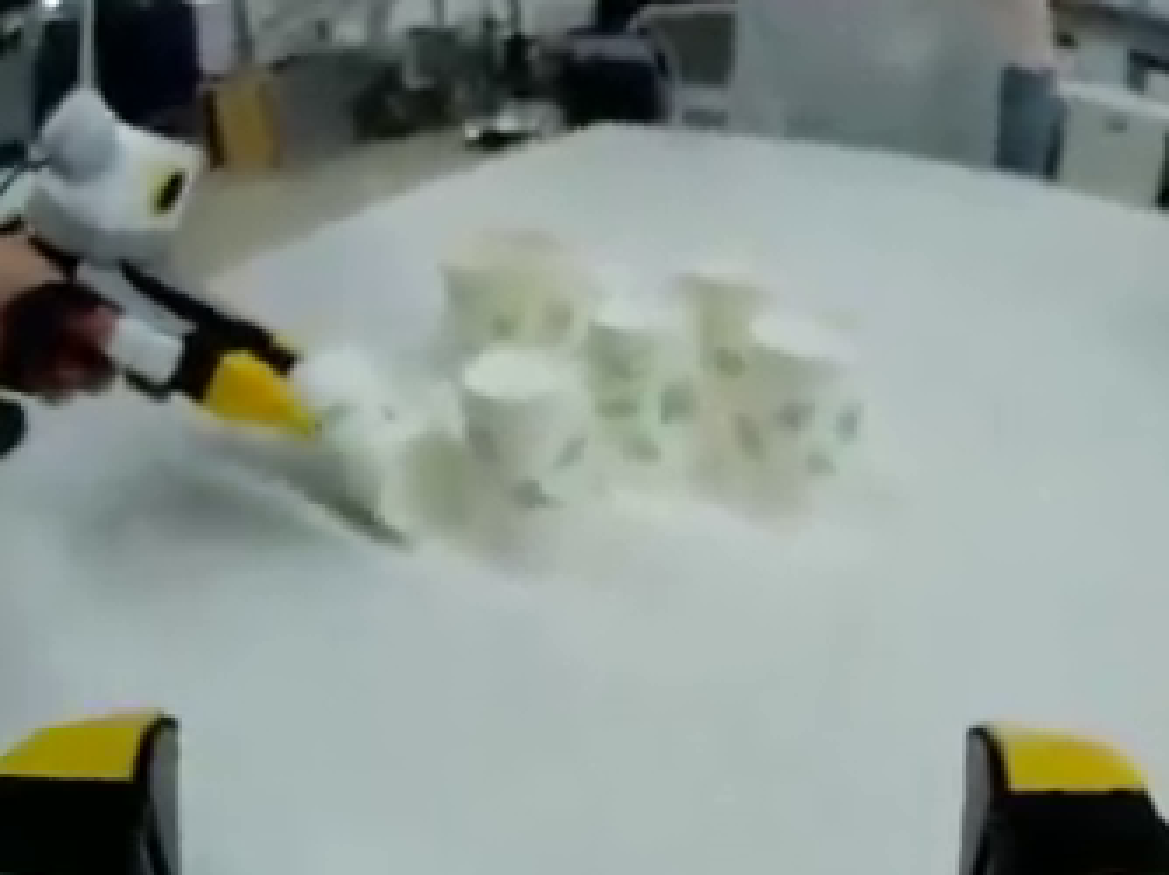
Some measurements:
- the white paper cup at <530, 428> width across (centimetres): 5
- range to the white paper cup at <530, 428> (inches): 11
